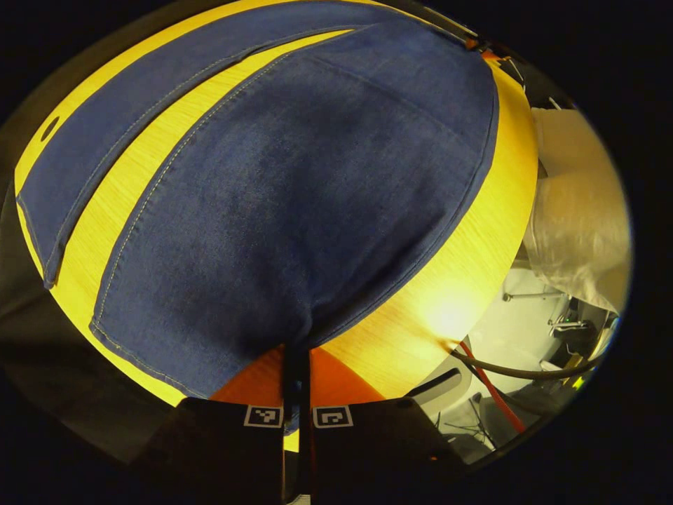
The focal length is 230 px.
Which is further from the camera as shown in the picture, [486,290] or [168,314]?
[486,290]

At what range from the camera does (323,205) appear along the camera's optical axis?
0.375 ft

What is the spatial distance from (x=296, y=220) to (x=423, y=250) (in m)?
0.074

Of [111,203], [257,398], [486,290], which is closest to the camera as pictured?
[257,398]

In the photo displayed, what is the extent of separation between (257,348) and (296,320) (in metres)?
0.030

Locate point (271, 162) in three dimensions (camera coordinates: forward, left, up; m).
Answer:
(0.108, 0.033, 0.056)

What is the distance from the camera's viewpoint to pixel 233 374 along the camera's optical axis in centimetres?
10.8

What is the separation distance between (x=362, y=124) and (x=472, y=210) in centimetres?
9.9

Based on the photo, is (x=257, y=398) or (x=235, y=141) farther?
(x=235, y=141)

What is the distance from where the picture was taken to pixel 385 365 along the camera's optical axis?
0.136 metres

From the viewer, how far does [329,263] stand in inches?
4.62

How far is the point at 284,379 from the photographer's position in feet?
0.281

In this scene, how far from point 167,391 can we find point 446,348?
221mm

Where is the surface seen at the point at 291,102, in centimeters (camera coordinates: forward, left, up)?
(10.8, 2.2, 10.5)

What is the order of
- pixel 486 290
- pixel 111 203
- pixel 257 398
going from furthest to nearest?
pixel 486 290 > pixel 111 203 > pixel 257 398

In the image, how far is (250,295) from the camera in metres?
0.110

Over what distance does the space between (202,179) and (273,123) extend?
5.6 cm

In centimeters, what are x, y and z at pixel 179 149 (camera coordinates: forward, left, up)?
(10.0, 9.3, 7.5)

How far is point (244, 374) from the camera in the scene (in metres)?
0.082

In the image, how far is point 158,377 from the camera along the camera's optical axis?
0.325 ft

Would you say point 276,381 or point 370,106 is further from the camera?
point 370,106

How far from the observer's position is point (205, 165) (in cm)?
10.3

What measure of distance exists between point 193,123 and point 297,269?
0.128 metres
